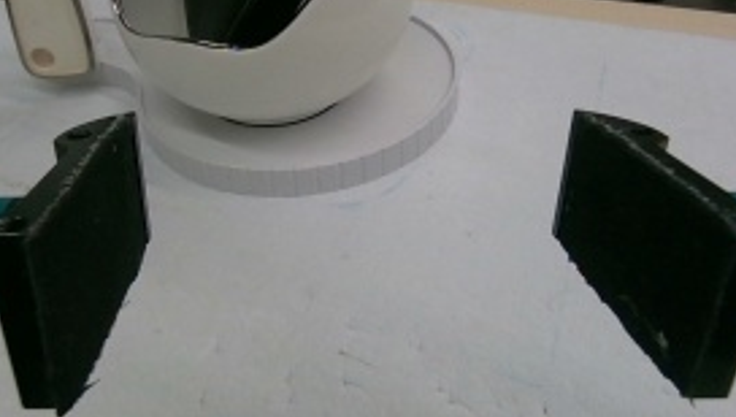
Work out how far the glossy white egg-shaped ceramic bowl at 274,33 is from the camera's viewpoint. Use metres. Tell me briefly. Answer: Looks like 0.222 m.
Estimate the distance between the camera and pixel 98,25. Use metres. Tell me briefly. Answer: Depth: 0.347 m.
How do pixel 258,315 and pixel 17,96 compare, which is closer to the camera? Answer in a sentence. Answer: Pixel 258,315 is in front.
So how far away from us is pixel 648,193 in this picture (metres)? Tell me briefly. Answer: Looks like 0.093 m.
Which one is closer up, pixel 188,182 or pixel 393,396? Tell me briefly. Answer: Pixel 393,396, by the look of it.
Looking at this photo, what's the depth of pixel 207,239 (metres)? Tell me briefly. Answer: Looks like 0.232 m.
